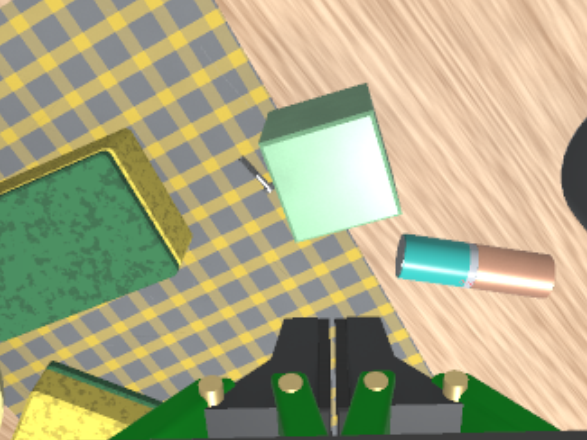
Q: I want to know how far the bolt at (257, 175) is from the camera.
A: 278 mm
B: 148 mm
A: A: 278 mm
Q: Depth to the sponge at (60, 237), please.
A: 262 mm
B: 531 mm
A: A: 262 mm
Q: depth of the cube at (329, 163)
A: 985 mm
B: 477 mm
C: 231 mm
A: C: 231 mm
